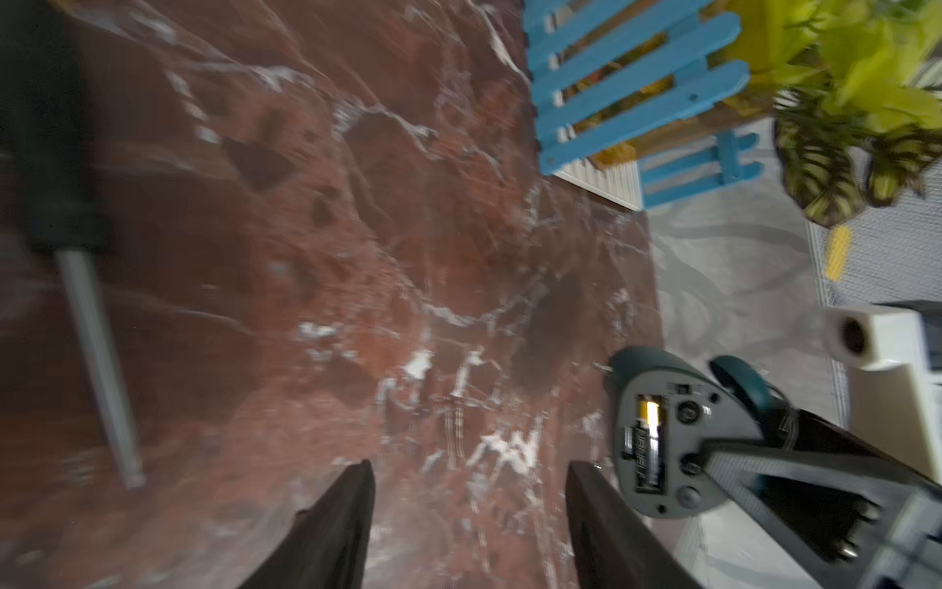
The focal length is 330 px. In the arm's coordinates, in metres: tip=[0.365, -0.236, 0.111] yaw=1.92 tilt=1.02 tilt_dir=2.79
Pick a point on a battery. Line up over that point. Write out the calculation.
Battery: pixel (644, 448)
Where the gripper would land: (324, 439)
Offset right in the picture ≈ 0.148 m
Offset up in the picture ≈ -0.011 m
Picture right, in the arm's axes = (cos(yaw), sin(yaw)) = (cos(1.92), sin(1.92)) = (-0.342, 0.940)
Picture up, in the arm's axes = (-sin(yaw), cos(yaw)) = (-0.940, -0.342)
Move = offset right * picture right + offset up * picture up = 0.148 * (-0.342, 0.940) + (-0.011) * (-0.940, -0.342) = (-0.040, 0.143) m
Target = tip + move = (0.365, -0.236) + (-0.040, 0.143) = (0.325, -0.093) m
Length of the move = sqrt((-0.040)^2 + 0.143^2) = 0.148 m
Lined up already (within 0.02 m)? 0.148 >= 0.02, so no
